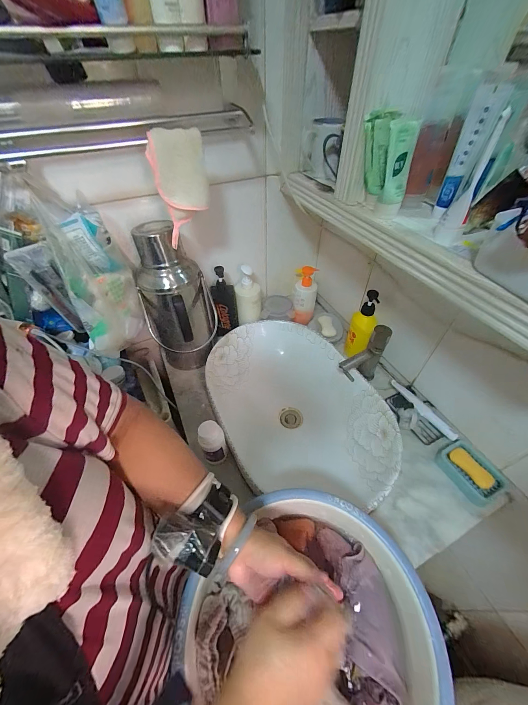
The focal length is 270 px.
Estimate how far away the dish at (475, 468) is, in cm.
60.3
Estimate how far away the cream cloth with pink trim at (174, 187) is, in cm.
51.1
